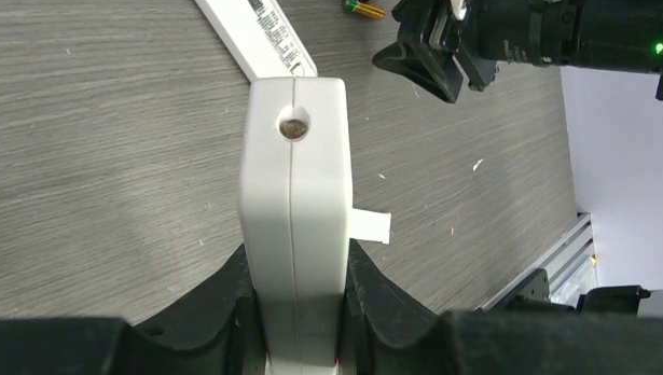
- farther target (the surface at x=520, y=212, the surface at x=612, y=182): surface at x=612, y=182
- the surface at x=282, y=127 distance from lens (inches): 3.5
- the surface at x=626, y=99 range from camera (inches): 26.7
